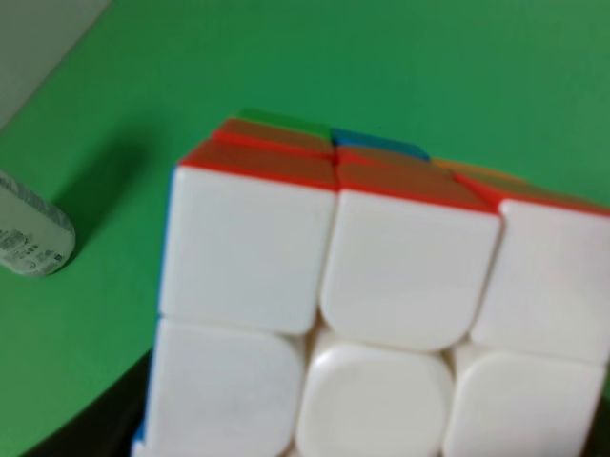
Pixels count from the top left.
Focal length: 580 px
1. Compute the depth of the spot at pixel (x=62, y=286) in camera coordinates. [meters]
0.402 meters.
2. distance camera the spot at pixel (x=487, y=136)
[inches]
14.4 inches.
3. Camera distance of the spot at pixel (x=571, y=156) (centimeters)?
34.7 centimeters.
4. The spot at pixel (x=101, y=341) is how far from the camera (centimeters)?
37.6 centimeters.
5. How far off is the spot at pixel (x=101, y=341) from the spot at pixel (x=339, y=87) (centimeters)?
23.6 centimeters.
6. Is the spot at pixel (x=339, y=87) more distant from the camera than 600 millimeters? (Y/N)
N.
